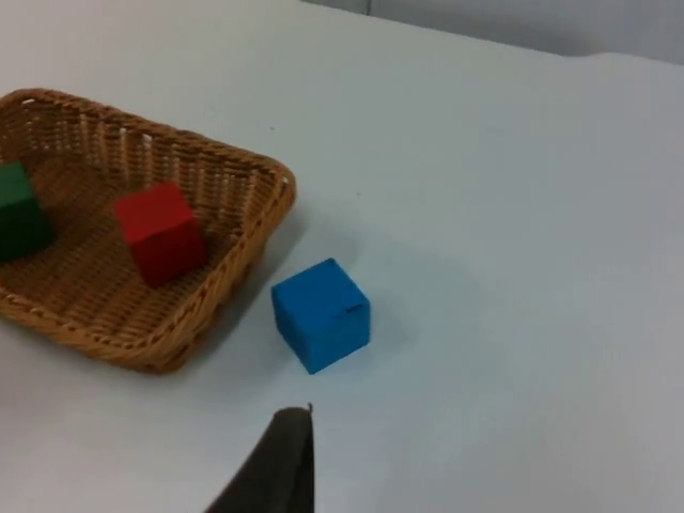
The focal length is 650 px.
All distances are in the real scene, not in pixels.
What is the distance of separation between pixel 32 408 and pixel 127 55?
1.437 feet

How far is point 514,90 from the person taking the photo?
66.1cm

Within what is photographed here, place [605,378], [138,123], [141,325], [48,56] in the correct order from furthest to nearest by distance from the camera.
[48,56] > [138,123] > [141,325] > [605,378]

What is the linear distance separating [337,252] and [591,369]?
0.21 metres

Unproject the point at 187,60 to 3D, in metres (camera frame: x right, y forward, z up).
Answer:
(-0.166, 0.712, 0.233)

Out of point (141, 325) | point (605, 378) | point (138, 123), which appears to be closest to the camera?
point (605, 378)

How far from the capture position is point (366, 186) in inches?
22.54

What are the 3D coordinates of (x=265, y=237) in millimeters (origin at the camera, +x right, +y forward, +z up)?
(-53, 456, 26)

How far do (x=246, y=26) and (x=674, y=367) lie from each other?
57.6 centimetres

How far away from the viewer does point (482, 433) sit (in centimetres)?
41.6

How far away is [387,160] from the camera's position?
1.950 ft

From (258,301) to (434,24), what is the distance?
460 mm

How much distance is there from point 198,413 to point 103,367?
8.1cm

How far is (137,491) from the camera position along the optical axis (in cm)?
39.7

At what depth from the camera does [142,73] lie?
0.70 metres

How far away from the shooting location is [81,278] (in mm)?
500

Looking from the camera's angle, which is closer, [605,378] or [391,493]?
[391,493]

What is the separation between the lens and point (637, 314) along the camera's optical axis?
0.47 meters

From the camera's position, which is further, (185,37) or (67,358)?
(185,37)

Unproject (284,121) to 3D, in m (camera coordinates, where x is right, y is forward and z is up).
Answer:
(-0.054, 0.636, 0.150)

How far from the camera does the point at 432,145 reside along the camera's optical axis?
60.7cm

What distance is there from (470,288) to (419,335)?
0.198 feet

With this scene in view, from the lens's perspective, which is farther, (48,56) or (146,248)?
(48,56)
